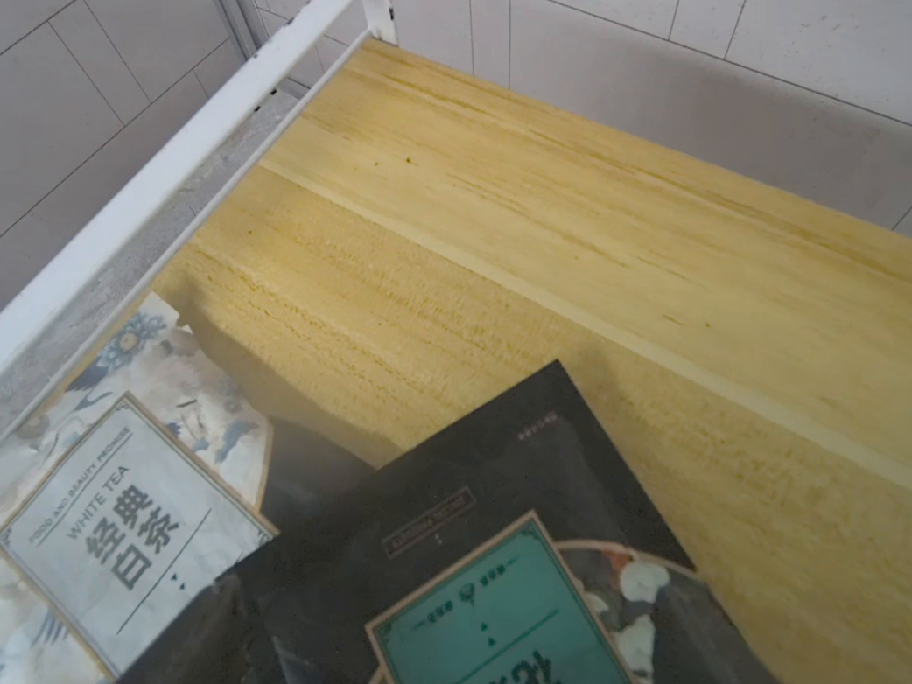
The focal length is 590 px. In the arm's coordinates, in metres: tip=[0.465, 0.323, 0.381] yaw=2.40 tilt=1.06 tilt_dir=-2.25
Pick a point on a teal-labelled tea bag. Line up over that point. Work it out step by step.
Teal-labelled tea bag: pixel (502, 646)
Going straight down, the gripper lands at: (454, 621)
Error right in the image ≈ 0.008 m
Error up in the image ≈ -0.005 m
Image right, in the arm's axes = (cos(yaw), sin(yaw)) = (cos(2.40), sin(2.40)) = (-0.737, 0.675)
Image up, in the arm's axes = (-sin(yaw), cos(yaw)) = (-0.675, -0.737)
Move = error right * image right + error up * image up = 0.008 * (-0.737, 0.675) + (-0.005) * (-0.675, -0.737) = (-0.003, 0.009) m
New position = tip + move = (0.465, 0.323) + (-0.003, 0.009) = (0.462, 0.332) m
Length of the move = sqrt((-0.003)^2 + 0.009^2) = 0.009 m
Lined up to begin with (within 0.02 m)? 0.009 < 0.02, so yes
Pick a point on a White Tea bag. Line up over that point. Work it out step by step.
White Tea bag: pixel (120, 535)
Going straight down, the gripper lands at: (454, 621)
Error right in the image ≈ -0.069 m
Error up in the image ≈ 0.014 m
Image right, in the arm's axes = (cos(yaw), sin(yaw)) = (cos(2.40), sin(2.40)) = (-0.737, 0.675)
Image up, in the arm's axes = (-sin(yaw), cos(yaw)) = (-0.675, -0.737)
Move = error right * image right + error up * image up = -0.069 * (-0.737, 0.675) + 0.014 * (-0.675, -0.737) = (0.041, -0.057) m
New position = tip + move = (0.465, 0.323) + (0.041, -0.057) = (0.506, 0.266) m
Length of the move = sqrt(0.041^2 + (-0.057)^2) = 0.070 m
Lined up to begin with (within 0.02 m)? 0.070 >= 0.02, so no
